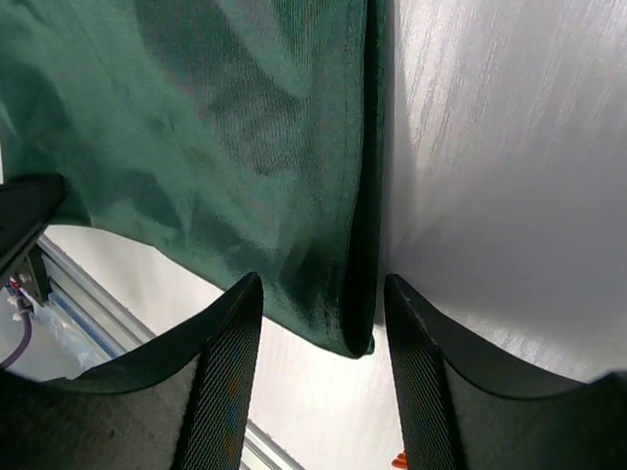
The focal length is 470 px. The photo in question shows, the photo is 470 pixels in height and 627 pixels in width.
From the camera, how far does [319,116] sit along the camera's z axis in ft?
0.436

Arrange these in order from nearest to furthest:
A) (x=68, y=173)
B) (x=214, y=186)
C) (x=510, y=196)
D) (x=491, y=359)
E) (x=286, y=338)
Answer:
(x=491, y=359) → (x=510, y=196) → (x=214, y=186) → (x=286, y=338) → (x=68, y=173)

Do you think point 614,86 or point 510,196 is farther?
point 510,196

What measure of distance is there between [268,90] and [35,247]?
0.341m

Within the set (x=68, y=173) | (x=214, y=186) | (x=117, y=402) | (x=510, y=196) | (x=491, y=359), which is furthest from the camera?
(x=68, y=173)

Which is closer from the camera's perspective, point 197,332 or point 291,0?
point 197,332

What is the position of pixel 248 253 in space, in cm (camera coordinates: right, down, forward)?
(-2.4, 0.7, 17.9)

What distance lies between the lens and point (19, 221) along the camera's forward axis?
0.238 metres

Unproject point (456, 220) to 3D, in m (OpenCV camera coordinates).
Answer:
(0.038, -0.004, 0.126)

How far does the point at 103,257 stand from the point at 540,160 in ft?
0.927

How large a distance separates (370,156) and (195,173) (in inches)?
3.23

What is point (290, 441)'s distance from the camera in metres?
0.243

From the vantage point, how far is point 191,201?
194mm

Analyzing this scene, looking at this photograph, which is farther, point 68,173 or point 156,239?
point 68,173

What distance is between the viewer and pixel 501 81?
0.103 m

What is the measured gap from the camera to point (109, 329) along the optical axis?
14.21 inches

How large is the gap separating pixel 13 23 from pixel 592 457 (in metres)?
0.285

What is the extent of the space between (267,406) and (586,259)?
0.597ft

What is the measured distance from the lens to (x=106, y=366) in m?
0.078

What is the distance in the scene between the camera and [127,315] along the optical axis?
1.065 feet

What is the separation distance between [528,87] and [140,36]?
133 mm

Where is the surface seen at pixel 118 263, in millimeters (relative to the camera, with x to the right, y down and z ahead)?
(-121, 18, 298)

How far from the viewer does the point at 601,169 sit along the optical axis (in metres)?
0.097
